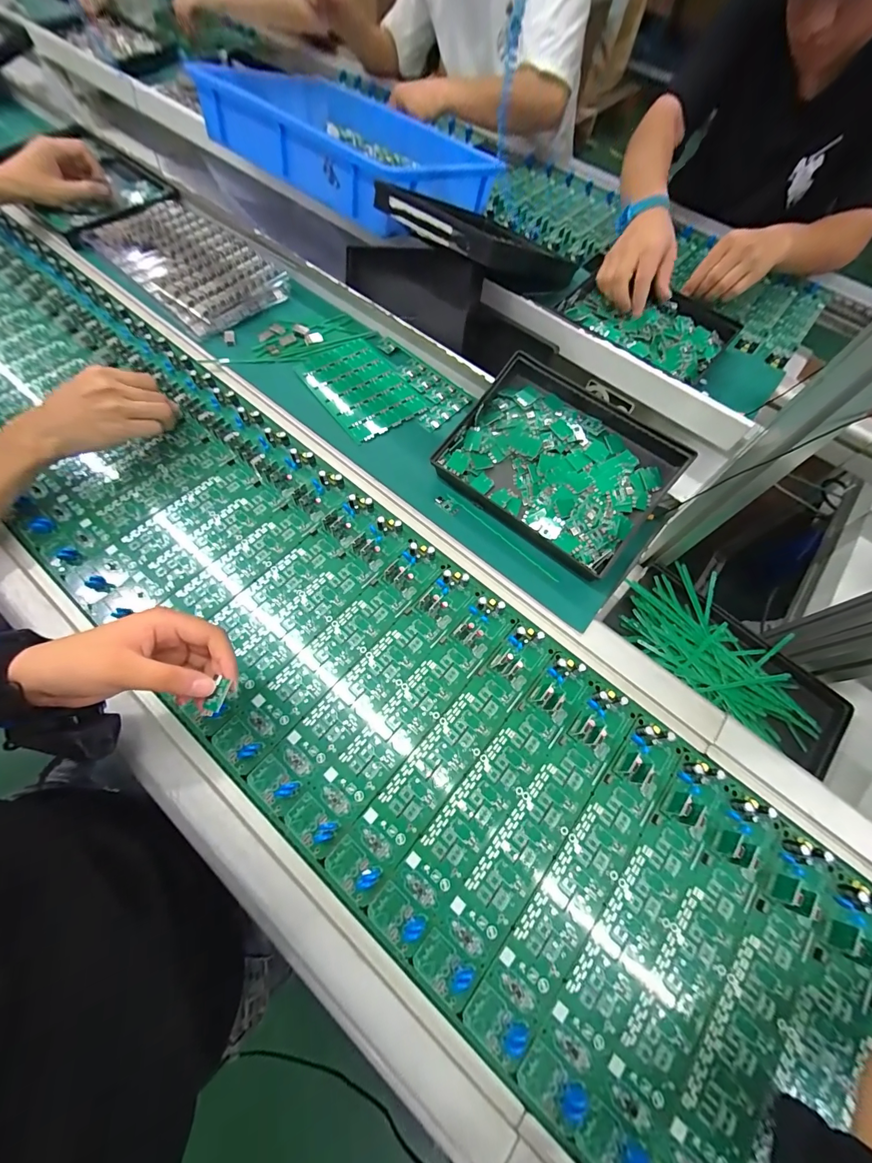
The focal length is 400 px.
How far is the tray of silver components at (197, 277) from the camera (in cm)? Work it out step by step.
Edge pixels: (83, 236), (286, 298)
Physical size ≈ 32.4 cm
Size in the image = √((286 − 83)² + (298 − 236)²) = 212 px
Depth = focal length × physical size ÷ size in the image = 400 × 32.4 ÷ 212 = 61.1 cm
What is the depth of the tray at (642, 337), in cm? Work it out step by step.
Edge pixels: (576, 286), (717, 356)
Physical size ≈ 23.9 cm
Size in the image = √((717 − 576)² + (356 − 286)²) = 157 px
Depth = focal length × physical size ÷ size in the image = 400 × 23.9 ÷ 157 = 60.9 cm
